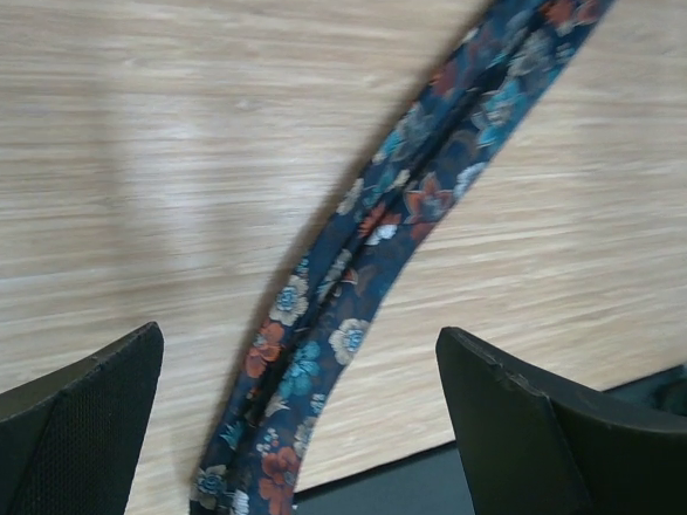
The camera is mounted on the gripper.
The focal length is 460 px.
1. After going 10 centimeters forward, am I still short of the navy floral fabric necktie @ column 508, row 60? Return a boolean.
true
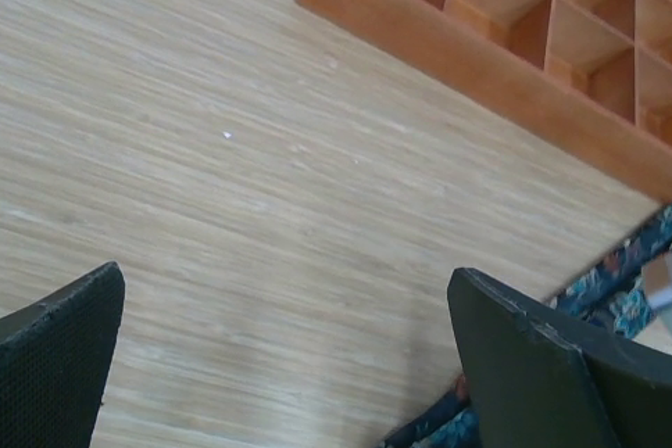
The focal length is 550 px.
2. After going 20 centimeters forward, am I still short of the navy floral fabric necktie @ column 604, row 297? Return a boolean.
false
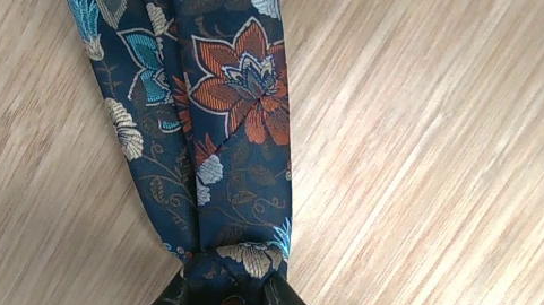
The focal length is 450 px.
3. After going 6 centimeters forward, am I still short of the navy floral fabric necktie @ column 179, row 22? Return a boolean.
false
